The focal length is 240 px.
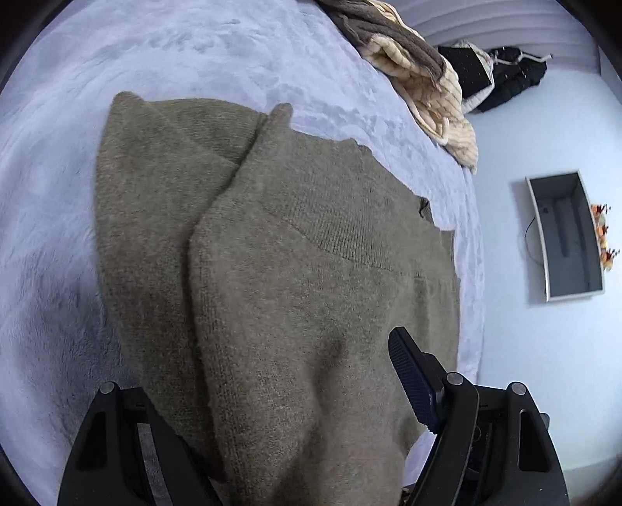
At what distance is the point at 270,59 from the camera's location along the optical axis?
0.140m

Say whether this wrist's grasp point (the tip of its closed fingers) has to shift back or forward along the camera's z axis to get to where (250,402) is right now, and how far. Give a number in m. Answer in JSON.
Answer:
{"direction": "back", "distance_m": 0.050}

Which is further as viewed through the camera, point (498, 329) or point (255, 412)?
point (498, 329)

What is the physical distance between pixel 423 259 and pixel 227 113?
250 millimetres

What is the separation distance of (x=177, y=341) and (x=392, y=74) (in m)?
0.469

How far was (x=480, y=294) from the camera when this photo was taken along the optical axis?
52.6 cm

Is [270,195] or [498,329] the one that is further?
[498,329]

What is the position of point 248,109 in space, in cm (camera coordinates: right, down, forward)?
(-4.0, -9.5, 12.2)

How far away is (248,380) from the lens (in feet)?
0.280

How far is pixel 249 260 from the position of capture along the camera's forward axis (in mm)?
114

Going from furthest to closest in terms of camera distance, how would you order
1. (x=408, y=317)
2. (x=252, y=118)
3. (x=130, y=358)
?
(x=408, y=317) → (x=252, y=118) → (x=130, y=358)

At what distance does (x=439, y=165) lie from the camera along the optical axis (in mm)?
394

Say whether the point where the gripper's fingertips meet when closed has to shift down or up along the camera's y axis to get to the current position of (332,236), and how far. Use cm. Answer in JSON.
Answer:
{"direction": "up", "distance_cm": 5.3}

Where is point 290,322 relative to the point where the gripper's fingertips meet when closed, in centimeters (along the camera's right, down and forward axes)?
(-1.1, -0.4, -0.8)

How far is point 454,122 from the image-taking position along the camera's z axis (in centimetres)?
43.9

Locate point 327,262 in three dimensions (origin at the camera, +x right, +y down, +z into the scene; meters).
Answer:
(0.009, 0.000, 0.153)

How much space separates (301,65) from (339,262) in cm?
18.6

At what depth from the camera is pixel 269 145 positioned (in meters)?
0.131

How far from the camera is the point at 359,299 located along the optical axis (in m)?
0.166

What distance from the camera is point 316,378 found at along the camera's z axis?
0.399 feet

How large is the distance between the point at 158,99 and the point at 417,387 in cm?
18.1

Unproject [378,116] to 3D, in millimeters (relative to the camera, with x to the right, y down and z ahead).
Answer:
(78, -175, 238)

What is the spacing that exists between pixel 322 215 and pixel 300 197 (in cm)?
2.0

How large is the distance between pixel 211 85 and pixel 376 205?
16.9 cm

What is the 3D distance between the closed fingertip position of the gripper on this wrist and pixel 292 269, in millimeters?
34

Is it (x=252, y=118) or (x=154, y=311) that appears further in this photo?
(x=252, y=118)

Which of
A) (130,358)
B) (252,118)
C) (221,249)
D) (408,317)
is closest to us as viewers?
(130,358)
